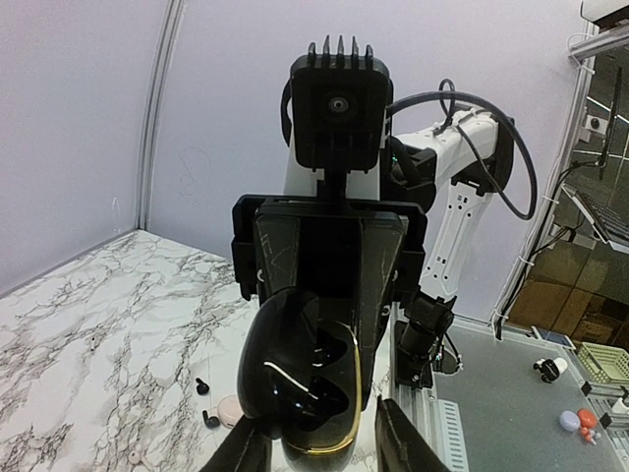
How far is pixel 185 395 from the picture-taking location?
1.293ft

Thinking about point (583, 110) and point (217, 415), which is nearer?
point (217, 415)

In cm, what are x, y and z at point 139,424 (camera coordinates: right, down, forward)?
(-22.6, 22.6, 32.7)

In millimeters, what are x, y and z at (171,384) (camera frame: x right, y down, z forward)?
(-210, 200, 405)

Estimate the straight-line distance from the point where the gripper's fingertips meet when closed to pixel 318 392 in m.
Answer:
0.01

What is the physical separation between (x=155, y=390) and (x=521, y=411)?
0.61 m

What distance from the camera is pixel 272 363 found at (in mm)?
78

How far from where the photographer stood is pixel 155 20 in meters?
0.65

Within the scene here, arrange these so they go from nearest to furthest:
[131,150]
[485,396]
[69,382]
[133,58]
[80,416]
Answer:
[80,416] < [69,382] < [485,396] < [133,58] < [131,150]

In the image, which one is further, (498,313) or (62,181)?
(498,313)

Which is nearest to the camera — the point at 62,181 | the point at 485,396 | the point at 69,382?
the point at 69,382

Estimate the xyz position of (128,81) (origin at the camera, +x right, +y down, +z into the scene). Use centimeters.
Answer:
(-46.9, -39.3, 65.0)

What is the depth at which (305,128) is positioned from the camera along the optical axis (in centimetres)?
12.5

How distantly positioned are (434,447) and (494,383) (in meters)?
0.24

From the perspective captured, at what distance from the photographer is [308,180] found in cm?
17.6

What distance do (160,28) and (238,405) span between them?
0.88 m

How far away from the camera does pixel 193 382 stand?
0.42 metres

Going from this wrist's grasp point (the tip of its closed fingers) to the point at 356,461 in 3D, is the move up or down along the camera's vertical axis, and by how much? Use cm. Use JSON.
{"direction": "down", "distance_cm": 22.5}

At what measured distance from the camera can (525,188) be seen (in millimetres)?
661

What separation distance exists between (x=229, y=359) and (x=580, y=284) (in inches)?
116.96

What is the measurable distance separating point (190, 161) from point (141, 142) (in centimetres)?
15.9

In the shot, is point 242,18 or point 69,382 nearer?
point 69,382

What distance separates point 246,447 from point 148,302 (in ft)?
1.90

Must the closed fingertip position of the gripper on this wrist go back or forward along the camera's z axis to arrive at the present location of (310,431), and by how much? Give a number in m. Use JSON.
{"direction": "back", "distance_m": 0.017}

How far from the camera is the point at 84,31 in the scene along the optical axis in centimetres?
45.9

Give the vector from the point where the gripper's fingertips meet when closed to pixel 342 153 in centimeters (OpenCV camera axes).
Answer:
(0.8, -8.9, 4.0)

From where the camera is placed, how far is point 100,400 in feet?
1.10
